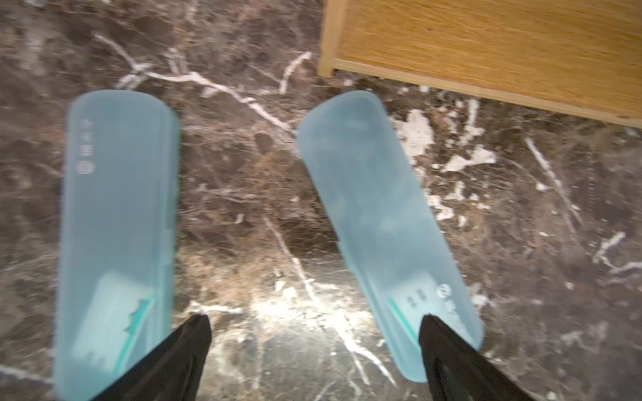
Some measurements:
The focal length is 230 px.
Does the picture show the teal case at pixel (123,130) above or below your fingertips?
above

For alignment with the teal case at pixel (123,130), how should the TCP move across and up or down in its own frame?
left: 141 millimeters / up: 56 millimeters

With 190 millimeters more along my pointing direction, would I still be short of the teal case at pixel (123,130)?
nope

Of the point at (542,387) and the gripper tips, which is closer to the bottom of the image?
the point at (542,387)

